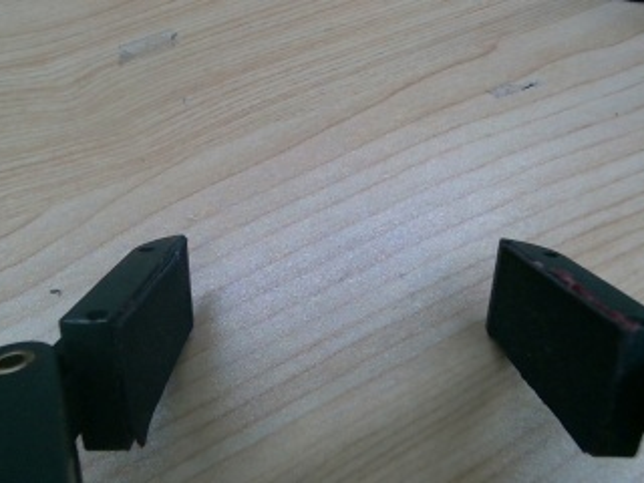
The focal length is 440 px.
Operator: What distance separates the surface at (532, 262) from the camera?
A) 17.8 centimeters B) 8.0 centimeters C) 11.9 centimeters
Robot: B)
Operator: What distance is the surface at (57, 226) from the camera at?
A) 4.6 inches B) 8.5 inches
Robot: A)
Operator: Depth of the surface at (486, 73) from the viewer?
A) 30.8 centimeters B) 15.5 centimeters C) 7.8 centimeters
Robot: B)
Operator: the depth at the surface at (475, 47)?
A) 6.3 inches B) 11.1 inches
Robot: A)
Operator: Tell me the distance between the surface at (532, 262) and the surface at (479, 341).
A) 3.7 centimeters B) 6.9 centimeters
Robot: A)
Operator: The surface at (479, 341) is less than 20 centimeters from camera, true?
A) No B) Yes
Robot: B)
